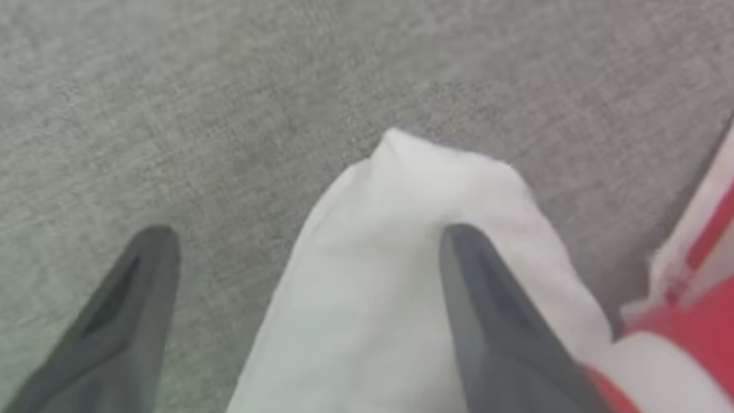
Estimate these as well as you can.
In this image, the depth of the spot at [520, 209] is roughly 12.0cm.
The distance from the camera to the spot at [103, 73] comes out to 12.0cm.
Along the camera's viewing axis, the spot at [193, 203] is 11.9cm out.
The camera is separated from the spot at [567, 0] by 13.0cm.
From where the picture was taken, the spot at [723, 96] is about 13.2cm away.
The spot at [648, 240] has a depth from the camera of 12.9cm.
